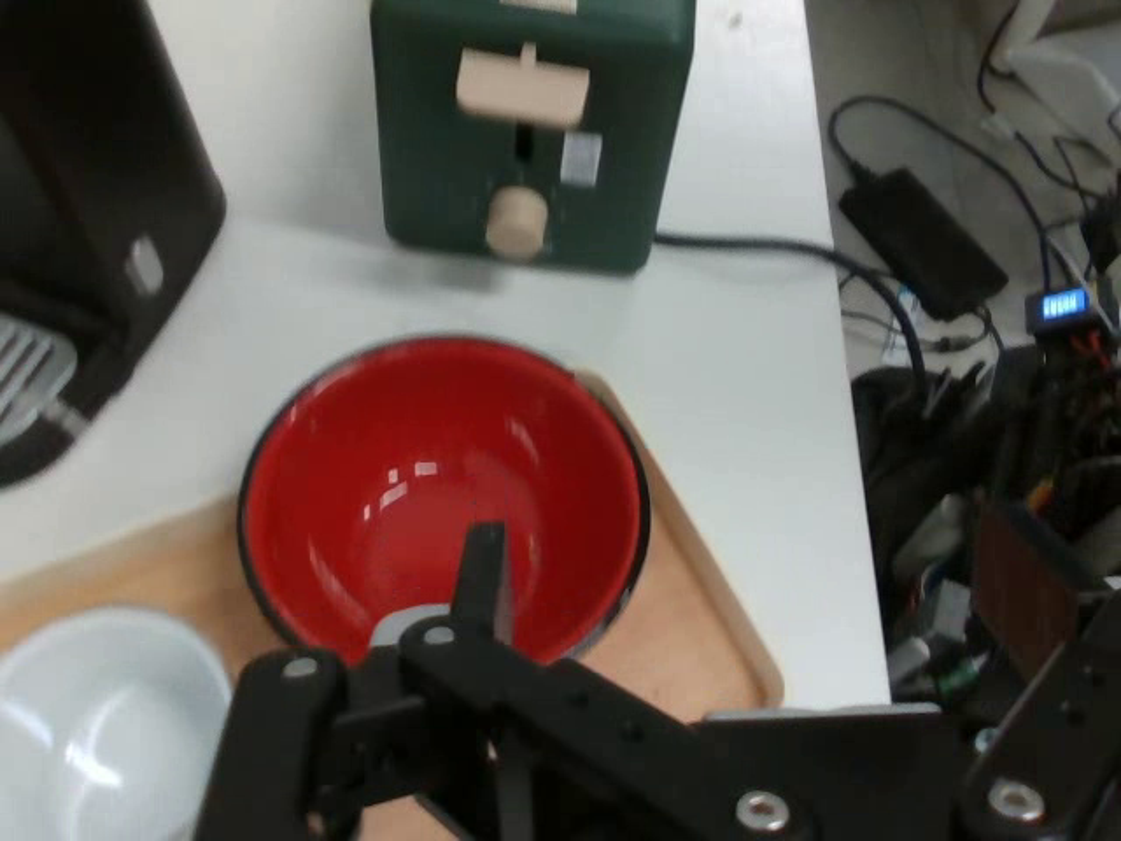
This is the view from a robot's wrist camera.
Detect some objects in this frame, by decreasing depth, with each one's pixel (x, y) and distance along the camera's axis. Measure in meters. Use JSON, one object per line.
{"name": "black power adapter", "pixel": [923, 247], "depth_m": 1.272}
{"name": "green toaster", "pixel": [542, 132], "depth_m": 0.452}
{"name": "red bowl", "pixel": [359, 498], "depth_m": 0.447}
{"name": "wooden tray", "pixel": [682, 643], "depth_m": 0.443}
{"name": "black coffee machine", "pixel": [112, 198], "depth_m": 0.431}
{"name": "white bowl", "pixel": [111, 719], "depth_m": 0.389}

